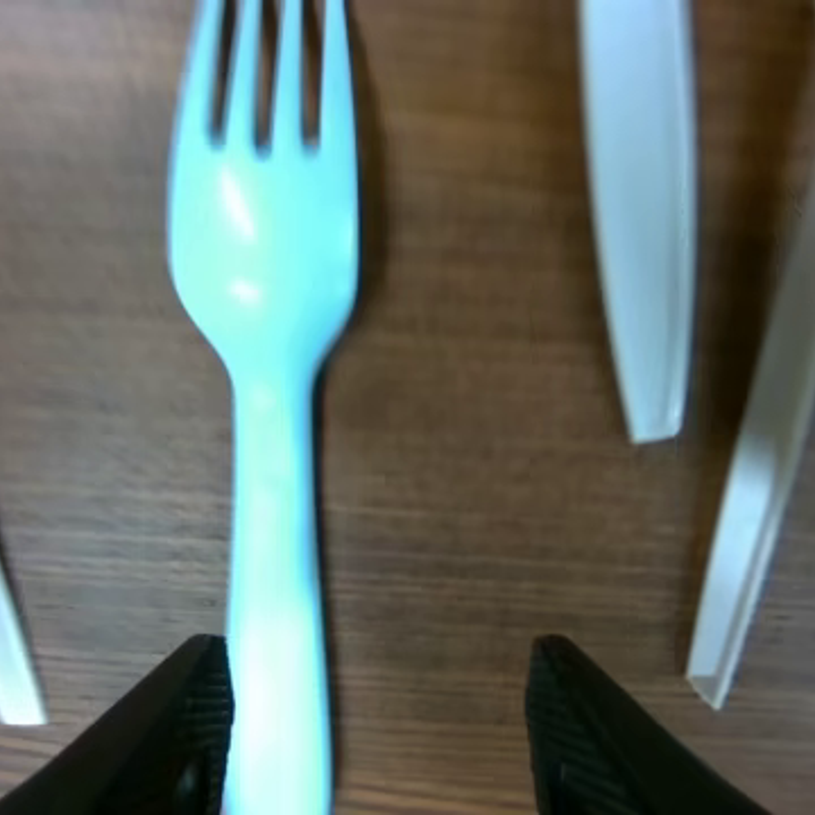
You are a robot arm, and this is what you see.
**What's the depth to the white fork at (261,202)? No need to be exact.**
about 100 millimetres

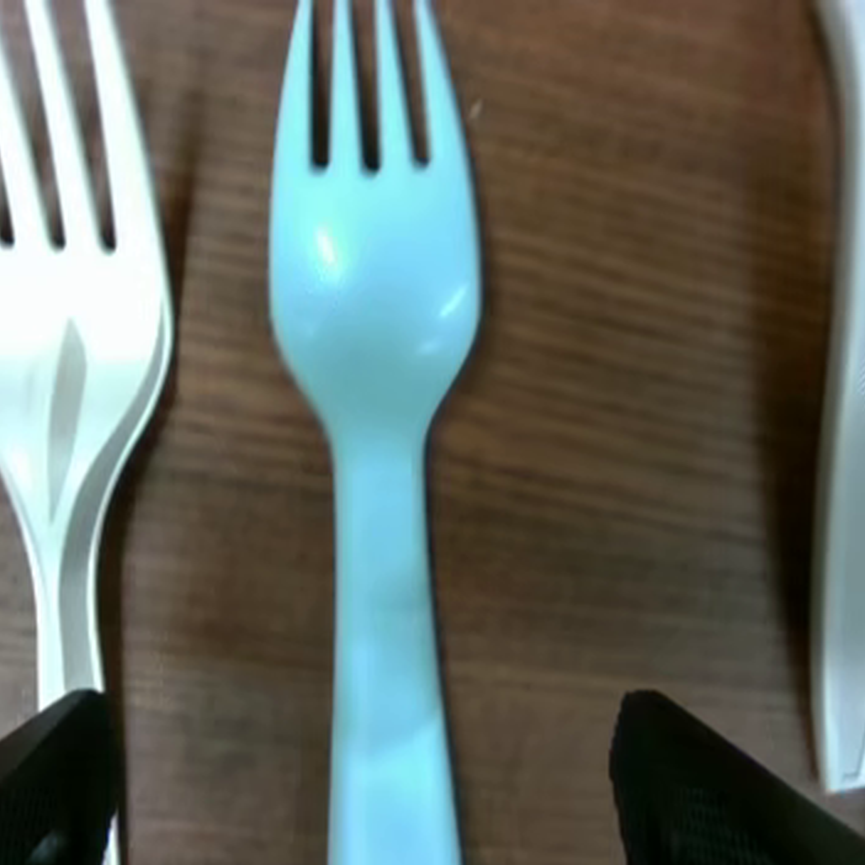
**What's the depth to the pale blue fork at (375,255)? No need to be exact.**
about 96 millimetres

